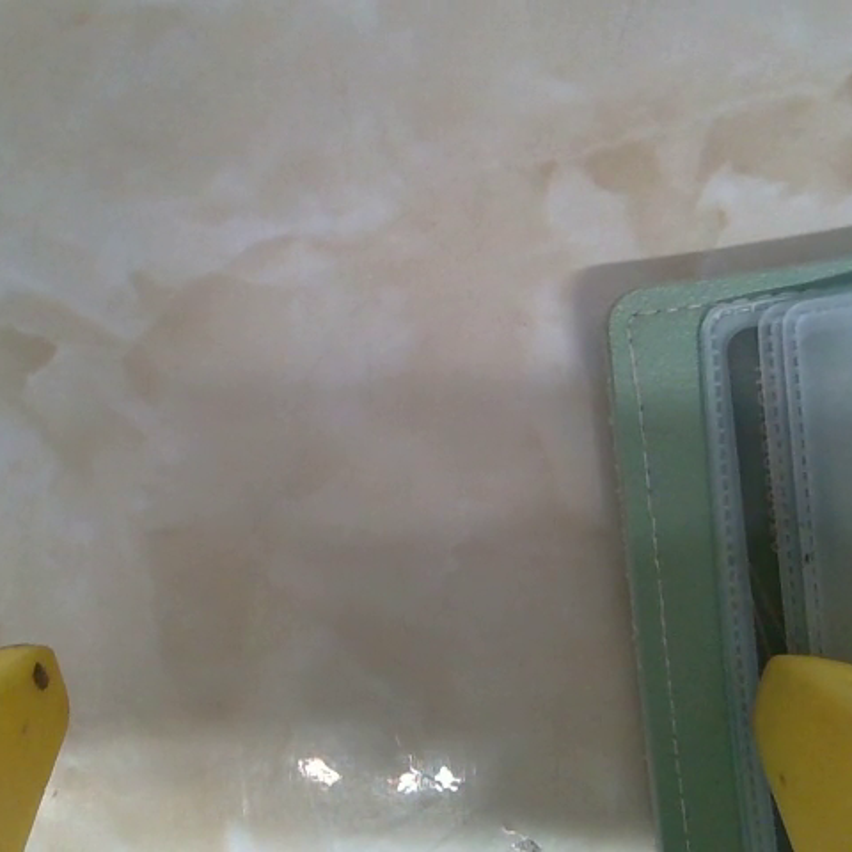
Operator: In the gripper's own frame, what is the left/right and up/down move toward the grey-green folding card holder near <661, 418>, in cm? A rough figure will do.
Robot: right by 3 cm, up by 3 cm
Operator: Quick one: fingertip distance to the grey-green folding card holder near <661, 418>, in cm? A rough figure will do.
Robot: roughly 5 cm
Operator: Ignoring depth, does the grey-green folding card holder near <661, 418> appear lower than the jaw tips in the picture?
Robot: no
